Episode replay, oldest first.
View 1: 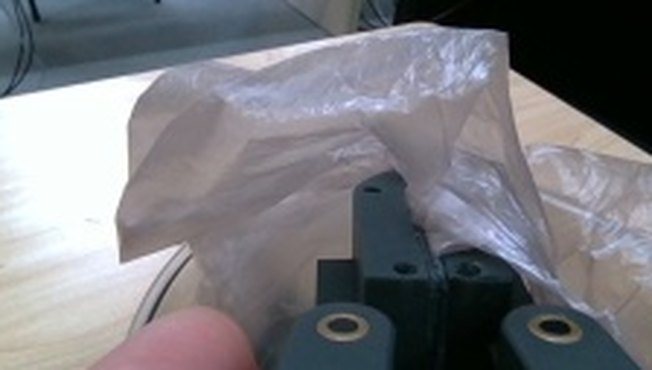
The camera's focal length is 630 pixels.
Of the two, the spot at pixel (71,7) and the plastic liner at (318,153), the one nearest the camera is the plastic liner at (318,153).
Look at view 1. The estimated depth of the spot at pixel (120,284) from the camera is 0.368 meters.
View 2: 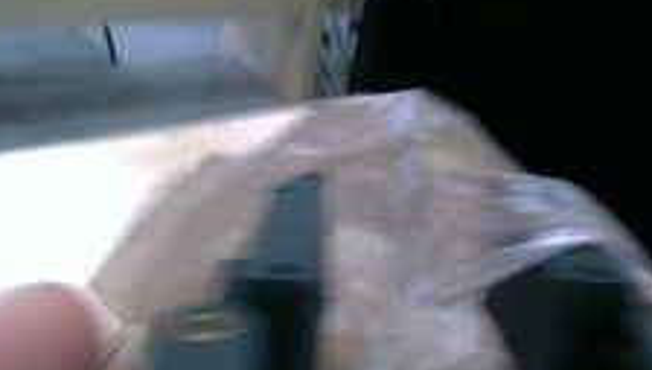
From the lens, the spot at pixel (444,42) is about 1.351 meters away.
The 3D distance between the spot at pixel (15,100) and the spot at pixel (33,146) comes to 0.289 meters.
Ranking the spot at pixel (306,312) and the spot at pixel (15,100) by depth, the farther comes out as the spot at pixel (15,100).
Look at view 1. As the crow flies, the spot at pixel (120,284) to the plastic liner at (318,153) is 0.260 meters.
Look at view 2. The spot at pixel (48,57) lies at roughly 2.255 meters from the camera.
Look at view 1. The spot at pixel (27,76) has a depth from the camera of 1.800 meters.
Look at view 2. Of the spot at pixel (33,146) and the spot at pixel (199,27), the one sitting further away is the spot at pixel (199,27).
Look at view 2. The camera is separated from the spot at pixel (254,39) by 2.426 meters.
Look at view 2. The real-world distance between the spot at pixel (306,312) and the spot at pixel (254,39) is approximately 2.434 meters.
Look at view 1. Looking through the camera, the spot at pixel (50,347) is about 0.329 meters away.
